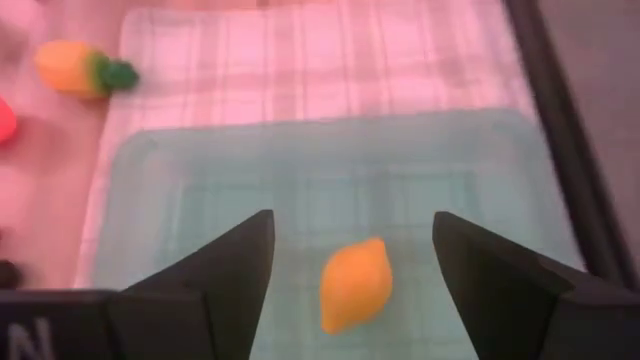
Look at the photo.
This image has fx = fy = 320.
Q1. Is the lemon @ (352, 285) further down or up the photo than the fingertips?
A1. down

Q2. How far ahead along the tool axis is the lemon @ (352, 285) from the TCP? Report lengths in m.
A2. 0.066

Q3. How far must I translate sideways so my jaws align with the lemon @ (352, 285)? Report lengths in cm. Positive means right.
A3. 1.0

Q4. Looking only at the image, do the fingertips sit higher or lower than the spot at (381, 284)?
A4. higher

